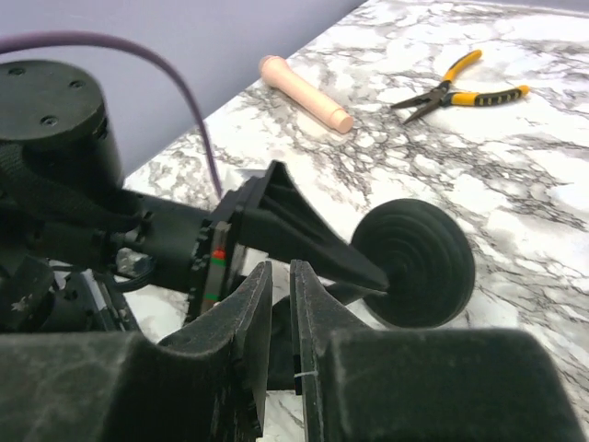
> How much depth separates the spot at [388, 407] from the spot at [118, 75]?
53.8 centimeters
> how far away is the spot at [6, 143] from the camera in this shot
14.4 centimeters
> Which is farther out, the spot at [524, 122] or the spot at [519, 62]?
the spot at [519, 62]
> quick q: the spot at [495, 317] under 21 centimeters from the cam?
no
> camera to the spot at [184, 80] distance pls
61.8 centimeters
